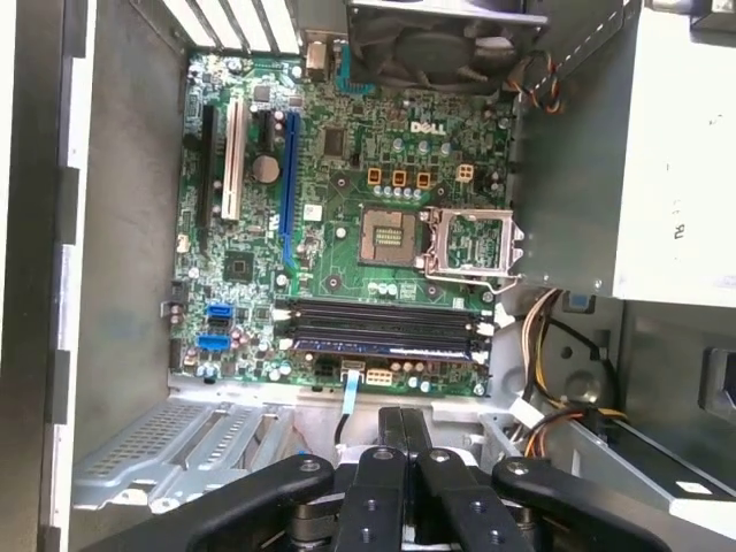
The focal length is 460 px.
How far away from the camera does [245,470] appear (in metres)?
0.241

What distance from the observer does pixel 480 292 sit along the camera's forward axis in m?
0.347

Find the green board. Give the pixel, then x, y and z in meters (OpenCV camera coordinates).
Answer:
[345,247], at (-0.018, -0.025, 0.343)

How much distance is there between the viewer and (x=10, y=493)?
0.187m

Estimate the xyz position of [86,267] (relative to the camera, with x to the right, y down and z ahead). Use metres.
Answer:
(-0.147, -0.007, 0.235)

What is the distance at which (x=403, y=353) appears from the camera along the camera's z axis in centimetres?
32.3

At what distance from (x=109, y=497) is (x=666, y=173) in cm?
29.4

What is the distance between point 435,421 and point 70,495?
0.249 m

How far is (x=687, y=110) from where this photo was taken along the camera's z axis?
20.3cm

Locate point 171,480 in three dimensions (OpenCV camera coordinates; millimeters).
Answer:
(-99, 100, 226)

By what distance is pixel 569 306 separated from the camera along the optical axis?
360 mm

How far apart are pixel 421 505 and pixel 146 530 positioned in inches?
2.27

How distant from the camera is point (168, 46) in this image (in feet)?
1.008

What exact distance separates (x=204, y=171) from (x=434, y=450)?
0.910 ft

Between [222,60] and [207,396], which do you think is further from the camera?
[207,396]

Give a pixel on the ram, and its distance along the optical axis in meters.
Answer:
(378, 340), 0.342 meters

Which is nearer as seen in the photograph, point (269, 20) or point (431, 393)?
point (269, 20)

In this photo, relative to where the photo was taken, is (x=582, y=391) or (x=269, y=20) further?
(x=582, y=391)

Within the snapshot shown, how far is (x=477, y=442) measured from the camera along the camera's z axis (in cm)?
34.4
